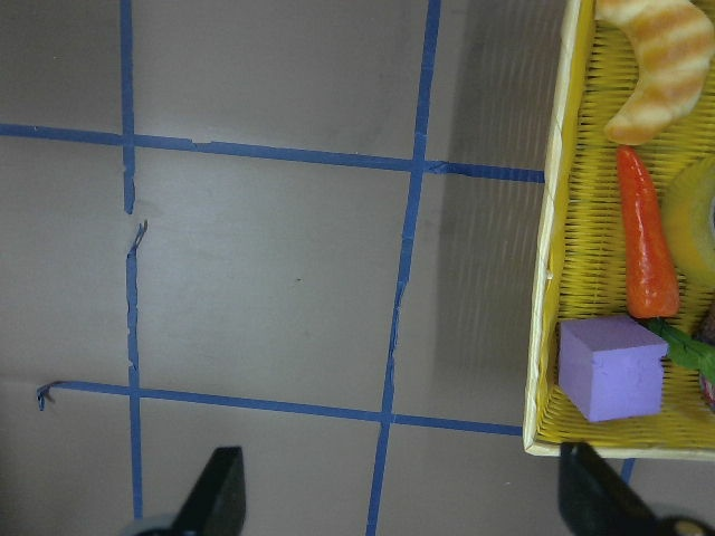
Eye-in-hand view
Q: The spot at pixel (x=543, y=35) — depth? [cm] Return JSON.
A: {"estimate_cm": 40}
Q: Any basket in view? Return JSON.
A: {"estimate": true}
Q: What's the distance between the spot at pixel (x=646, y=248) and the spot at pixel (x=146, y=207)? [cm] Return JSON.
A: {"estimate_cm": 42}
